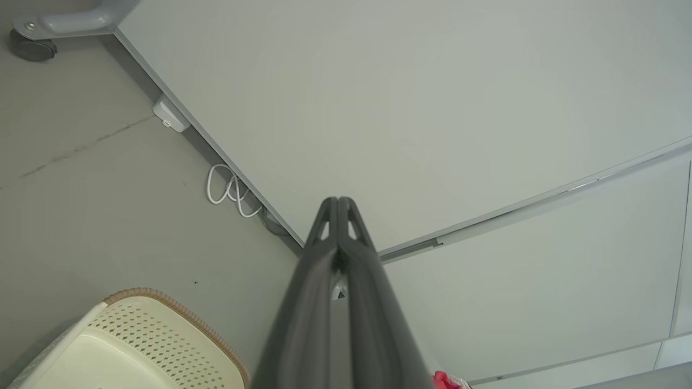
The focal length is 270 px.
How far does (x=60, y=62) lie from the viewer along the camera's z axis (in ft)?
1.680

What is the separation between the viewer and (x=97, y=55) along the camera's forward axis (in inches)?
23.34

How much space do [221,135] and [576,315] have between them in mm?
1517

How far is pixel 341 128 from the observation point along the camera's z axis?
0.701 meters

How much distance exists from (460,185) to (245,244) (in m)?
0.663

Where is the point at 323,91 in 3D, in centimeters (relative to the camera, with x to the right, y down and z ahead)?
(-5.7, -23.6, 65.0)

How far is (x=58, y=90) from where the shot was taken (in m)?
0.490

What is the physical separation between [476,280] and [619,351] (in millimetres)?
876

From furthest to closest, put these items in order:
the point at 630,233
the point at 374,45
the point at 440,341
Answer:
the point at 440,341, the point at 630,233, the point at 374,45

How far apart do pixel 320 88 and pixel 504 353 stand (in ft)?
4.856

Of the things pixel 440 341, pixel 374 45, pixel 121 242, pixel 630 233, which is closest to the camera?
pixel 121 242

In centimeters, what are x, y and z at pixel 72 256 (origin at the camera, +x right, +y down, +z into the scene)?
(-45.6, 11.7, 41.6)

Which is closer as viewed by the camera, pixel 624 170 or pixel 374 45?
pixel 374 45

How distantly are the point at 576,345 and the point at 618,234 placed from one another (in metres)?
0.713

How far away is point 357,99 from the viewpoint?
0.658 meters

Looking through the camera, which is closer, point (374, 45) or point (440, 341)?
point (374, 45)

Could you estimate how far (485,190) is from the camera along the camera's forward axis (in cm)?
78.7

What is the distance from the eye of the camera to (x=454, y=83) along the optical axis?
2.063 ft

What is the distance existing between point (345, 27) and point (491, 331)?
4.360 ft

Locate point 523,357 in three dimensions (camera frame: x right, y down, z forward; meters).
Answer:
(0.877, 0.853, 1.266)

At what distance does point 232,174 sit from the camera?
33.85 inches

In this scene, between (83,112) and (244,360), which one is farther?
(244,360)

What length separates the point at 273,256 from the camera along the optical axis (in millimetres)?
877
